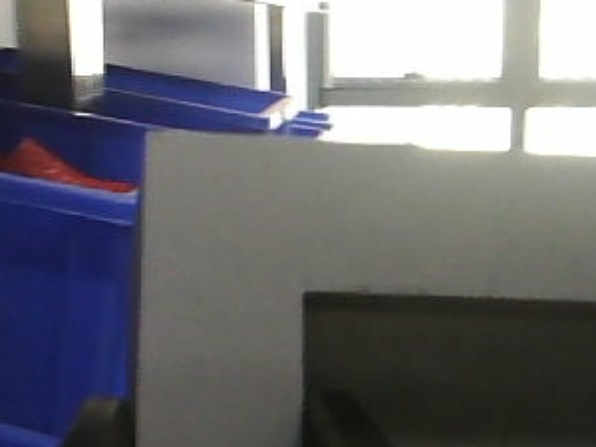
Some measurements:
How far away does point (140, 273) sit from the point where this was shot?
109 millimetres
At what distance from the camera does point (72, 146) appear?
705 millimetres
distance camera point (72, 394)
611 millimetres
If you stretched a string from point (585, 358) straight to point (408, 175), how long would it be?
32 millimetres
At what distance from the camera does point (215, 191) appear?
111 millimetres
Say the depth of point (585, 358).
123 millimetres
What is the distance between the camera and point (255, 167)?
111 millimetres
